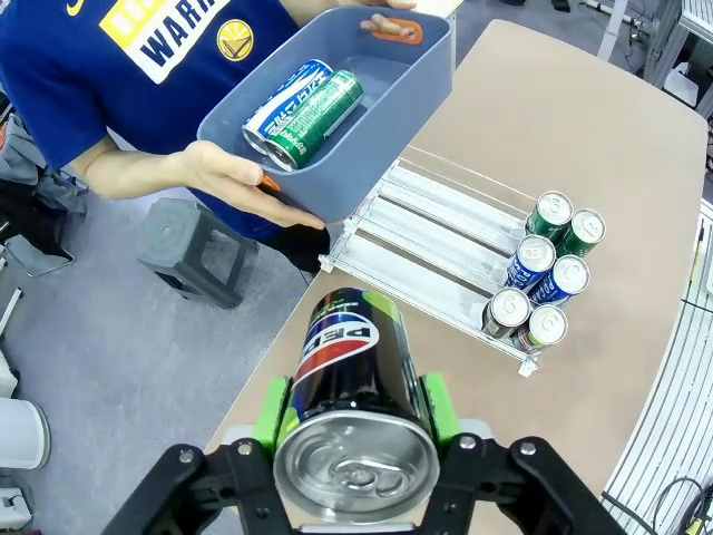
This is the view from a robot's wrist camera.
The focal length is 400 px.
point (403, 465) to the dark can @ (355, 368) dist:
3.4 cm
the dark can @ (355, 368) z-depth:
12.4 cm
point (243, 284) depth (from camera):
171.7 cm
larger camera distance point (193, 501) or point (465, 243):
point (465, 243)
point (403, 465)/point (140, 457) farther from lens:
point (140, 457)
